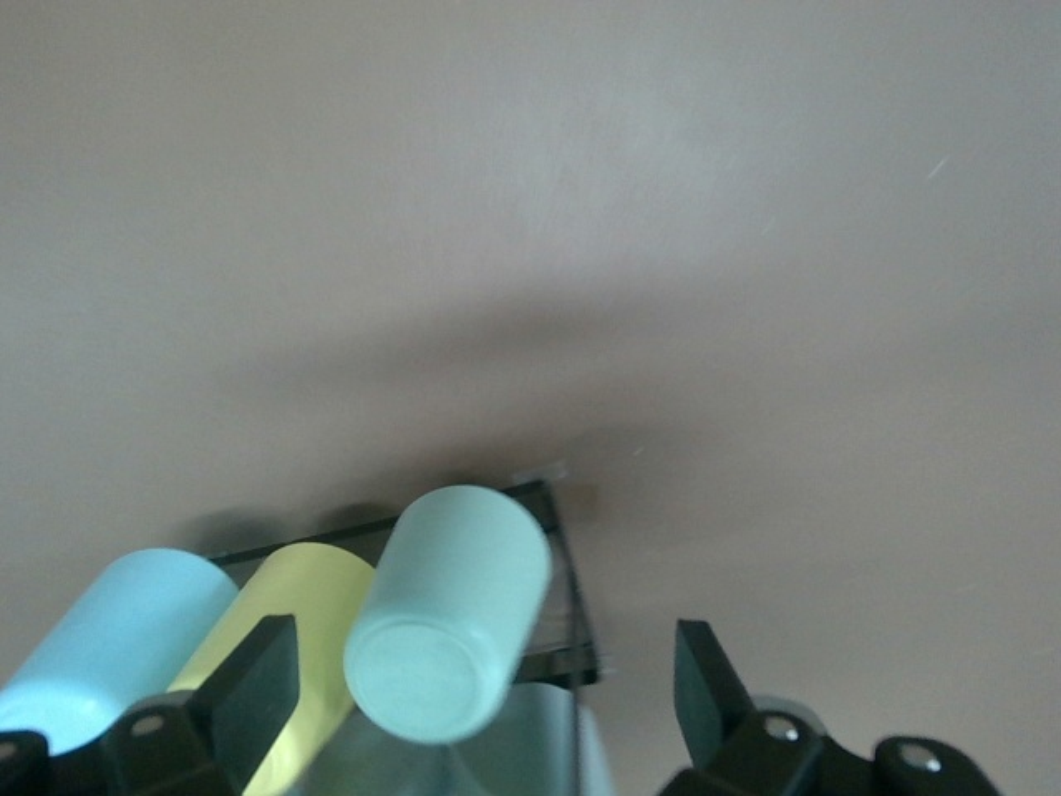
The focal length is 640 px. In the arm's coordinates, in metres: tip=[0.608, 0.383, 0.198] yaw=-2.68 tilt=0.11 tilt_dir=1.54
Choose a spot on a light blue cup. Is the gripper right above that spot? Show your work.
Light blue cup: at (436, 642)
Where the gripper would land: (529, 431)
Gap right in the image ≈ -0.026 m
Gap up in the image ≈ -0.034 m
Image right, in the arm's axes = (cos(yaw), sin(yaw)) = (cos(-2.68), sin(-2.68)) = (-0.895, -0.445)
Image up, in the arm's axes = (-sin(yaw), cos(yaw)) = (0.445, -0.895)
Move = gap right * image right + gap up * image up = -0.026 * (-0.895, -0.445) + (-0.034) * (0.445, -0.895) = (0.008, 0.042) m
New position = tip + move = (0.608, 0.383) + (0.008, 0.042) = (0.616, 0.425) m
Length of the move = sqrt(0.008^2 + 0.042^2) = 0.043 m
Lined up (within 0.02 m)? 0.043 >= 0.02, so no
